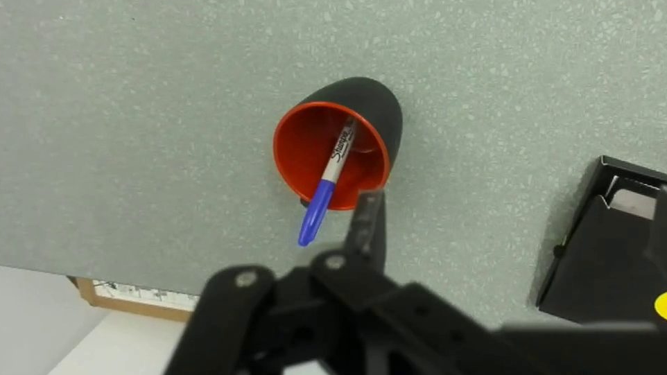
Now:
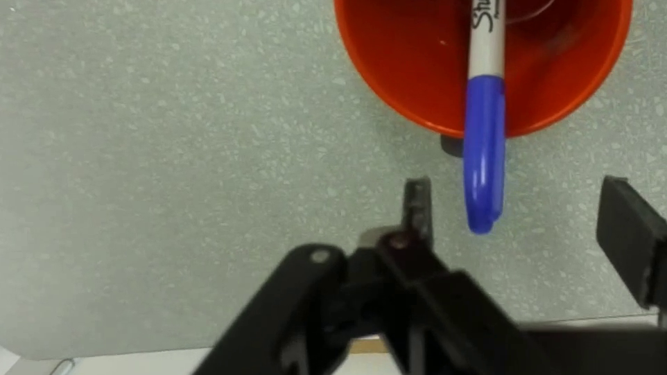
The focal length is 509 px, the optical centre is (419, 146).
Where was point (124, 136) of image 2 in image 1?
[96, 115]
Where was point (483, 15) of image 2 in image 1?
[337, 154]
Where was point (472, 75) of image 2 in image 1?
[323, 178]
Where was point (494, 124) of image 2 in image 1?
[324, 200]
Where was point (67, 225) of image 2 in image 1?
[6, 153]
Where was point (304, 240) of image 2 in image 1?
[192, 222]
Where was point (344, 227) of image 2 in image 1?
[223, 221]
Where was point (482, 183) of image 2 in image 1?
[310, 223]
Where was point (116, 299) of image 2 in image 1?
[13, 219]
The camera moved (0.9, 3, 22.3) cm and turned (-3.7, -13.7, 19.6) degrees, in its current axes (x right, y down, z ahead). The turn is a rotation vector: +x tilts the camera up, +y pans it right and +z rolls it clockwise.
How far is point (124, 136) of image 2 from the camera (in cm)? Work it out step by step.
In image 1: (96, 115)
Lens distortion: small
With the camera's turn undone = (96, 115) rotated by (3.7, 13.7, -19.6) degrees = (247, 167)
Shift in x = 247 - 124 = 123 px
Pixels from centre = 247 - 419 = -172 px
Depth = (focal length * move right - pixels from centre * move ahead) / shift = (509 * 0.9 - (-172) * 22.3) / 123 = (458.1 - (-3835.6)) / 123 = 4293.7 / 123 = 34.9 cm
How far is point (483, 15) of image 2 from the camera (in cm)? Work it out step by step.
In image 1: (337, 154)
Lens distortion: small
With the camera's turn undone = (337, 154) rotated by (3.7, 13.7, -19.6) degrees = (459, 128)
Shift in y = 128 - 15 = 113 px
Pixels from centre = 128 - 146 = -18 px
Depth = (focal length * move down - pixels from centre * move ahead) / shift = (509 * 3 - (-18) * 22.3) / 113 = (1527 - (-401.4)) / 113 = 1928.4 / 113 = 17.1 cm
